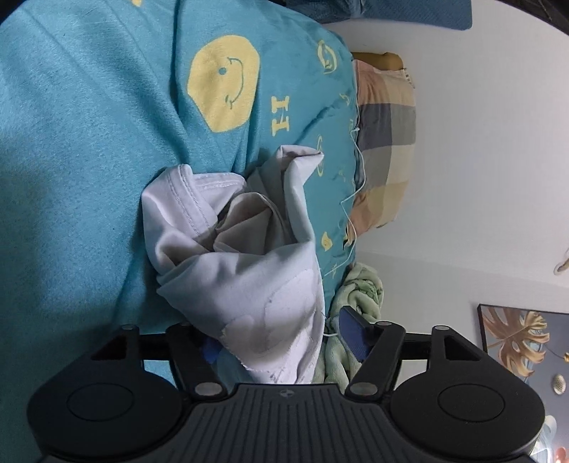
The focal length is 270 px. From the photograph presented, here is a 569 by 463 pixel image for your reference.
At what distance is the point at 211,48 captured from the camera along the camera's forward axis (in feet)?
0.43

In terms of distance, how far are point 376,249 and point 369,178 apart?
70.5 cm

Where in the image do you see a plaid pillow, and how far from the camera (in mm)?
(387, 139), 909 mm

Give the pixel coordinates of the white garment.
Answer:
(245, 270)

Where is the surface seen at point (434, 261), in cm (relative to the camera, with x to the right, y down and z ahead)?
(90.9, 8.1, 146.9)

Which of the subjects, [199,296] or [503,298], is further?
[503,298]

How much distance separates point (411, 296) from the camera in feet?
4.32

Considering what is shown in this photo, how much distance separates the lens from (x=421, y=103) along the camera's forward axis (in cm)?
98.7

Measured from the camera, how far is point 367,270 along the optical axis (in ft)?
3.53

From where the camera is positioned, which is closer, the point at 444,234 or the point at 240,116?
the point at 240,116

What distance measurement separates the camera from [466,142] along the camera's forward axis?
1.01 meters

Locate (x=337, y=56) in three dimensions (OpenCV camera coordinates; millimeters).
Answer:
(93, -357, 394)

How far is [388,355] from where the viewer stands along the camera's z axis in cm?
7.6

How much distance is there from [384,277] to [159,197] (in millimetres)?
1480

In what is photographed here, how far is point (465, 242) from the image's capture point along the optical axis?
131.4 cm

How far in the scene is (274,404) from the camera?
55 millimetres

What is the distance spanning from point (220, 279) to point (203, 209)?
4.5cm

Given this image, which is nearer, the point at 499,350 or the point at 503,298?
the point at 499,350

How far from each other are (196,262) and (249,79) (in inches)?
5.64
